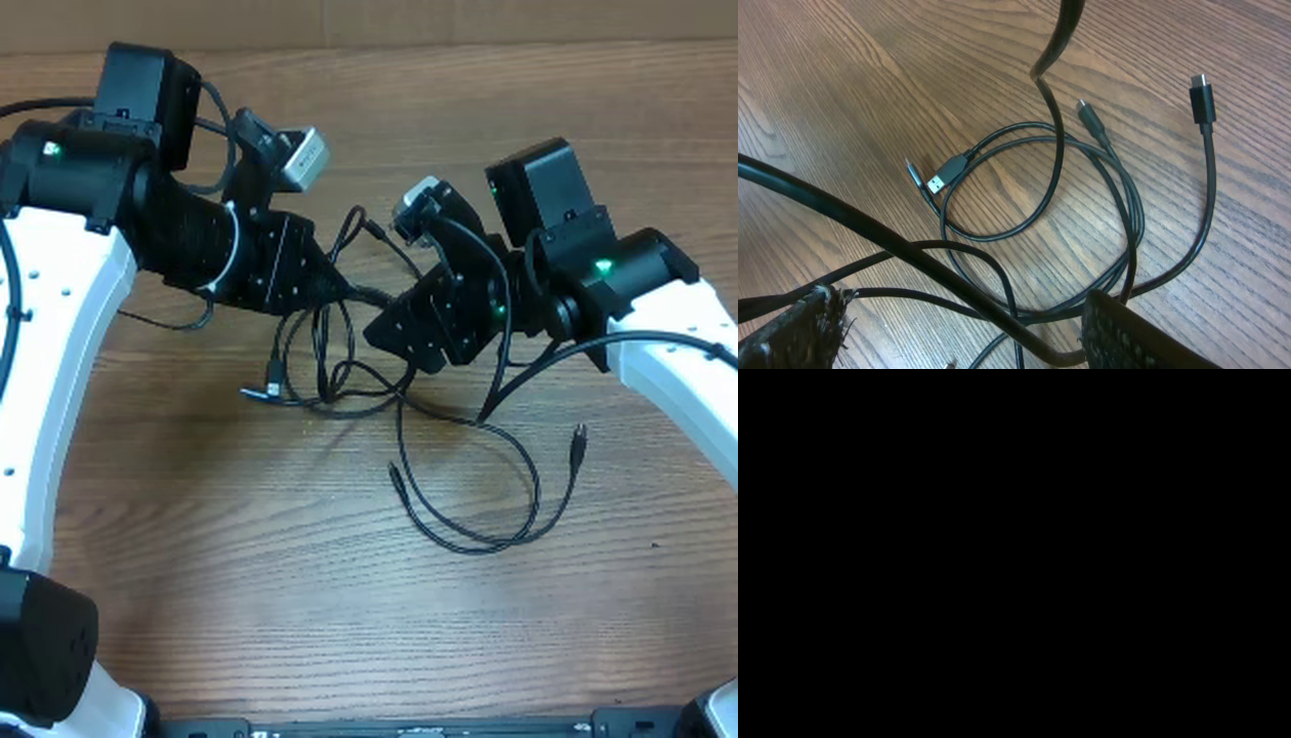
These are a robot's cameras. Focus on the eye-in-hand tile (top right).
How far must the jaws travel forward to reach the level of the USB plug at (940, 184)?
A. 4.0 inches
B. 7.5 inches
B
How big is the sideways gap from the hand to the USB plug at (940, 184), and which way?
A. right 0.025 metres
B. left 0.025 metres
B
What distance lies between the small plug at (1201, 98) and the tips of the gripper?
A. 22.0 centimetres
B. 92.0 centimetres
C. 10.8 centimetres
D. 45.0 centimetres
A
